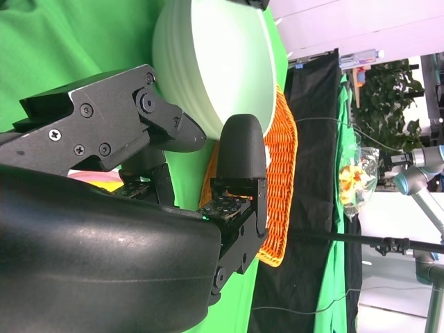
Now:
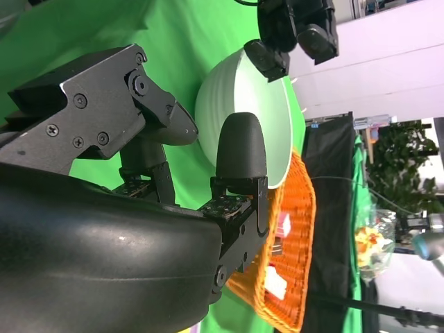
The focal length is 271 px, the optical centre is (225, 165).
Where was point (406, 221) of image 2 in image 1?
[389, 158]
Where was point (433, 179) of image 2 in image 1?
[417, 121]
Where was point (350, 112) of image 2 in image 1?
[336, 49]
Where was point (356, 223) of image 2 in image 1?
[340, 162]
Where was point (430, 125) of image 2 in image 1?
[417, 66]
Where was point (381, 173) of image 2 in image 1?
[368, 118]
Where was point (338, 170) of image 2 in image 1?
[323, 110]
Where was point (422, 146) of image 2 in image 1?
[408, 88]
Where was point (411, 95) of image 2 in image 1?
[400, 31]
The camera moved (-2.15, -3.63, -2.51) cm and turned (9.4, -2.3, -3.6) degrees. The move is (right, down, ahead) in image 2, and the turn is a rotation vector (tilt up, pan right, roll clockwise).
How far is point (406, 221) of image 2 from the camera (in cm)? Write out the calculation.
Match in image 1: (389, 158)
Lens distortion: small
Corrected for the turn = (389, 158) rotated by (-9.4, 2.3, 3.6) degrees = (405, 214)
Shift in y = 214 - 221 = -7 px, too small to triangulate
Depth by eye ≈ 111.4 cm
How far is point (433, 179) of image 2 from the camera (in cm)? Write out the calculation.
Match in image 1: (417, 121)
Lens distortion: small
Corrected for the turn = (417, 121) rotated by (-9.4, 2.3, 3.6) degrees = (433, 178)
Shift in y = 178 - 179 = -1 px, too small to triangulate
Depth by eye ≈ 413.2 cm
